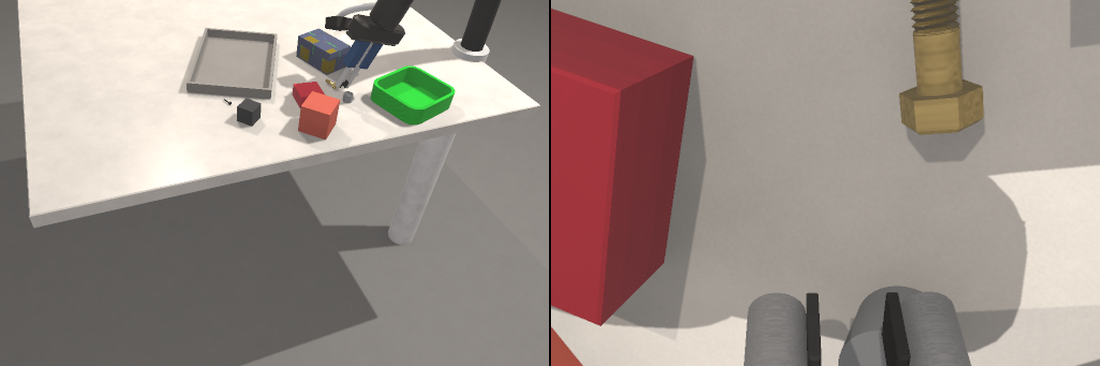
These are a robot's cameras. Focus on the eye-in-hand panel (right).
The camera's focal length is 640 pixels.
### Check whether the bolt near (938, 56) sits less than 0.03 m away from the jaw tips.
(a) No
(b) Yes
(a)

